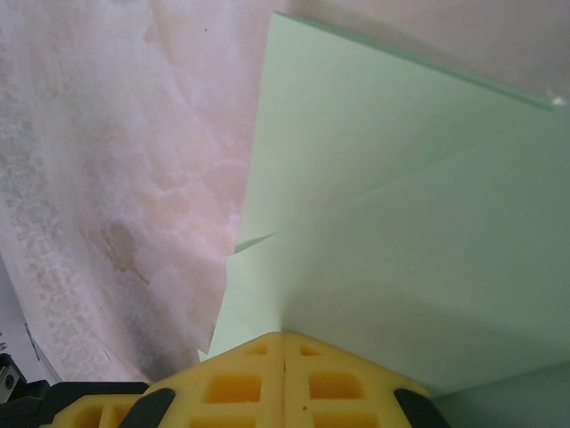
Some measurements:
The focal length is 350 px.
As far as I can tell, the point at x=223, y=246 is 0.10 metres from the camera.
Relative to the camera, the point at x=207, y=69 sits at a depth of 0.08 metres.
The depth of the point at x=248, y=241 is 0.09 metres.
distance from the point at x=207, y=69 to the point at x=248, y=241 is roughly 0.04 metres
In camera coordinates, the point at x=384, y=376 has a depth of 0.07 metres.
The point at x=357, y=215 has a depth from the camera of 0.07 metres.
The picture puts the point at x=310, y=354 at a depth of 0.08 metres.
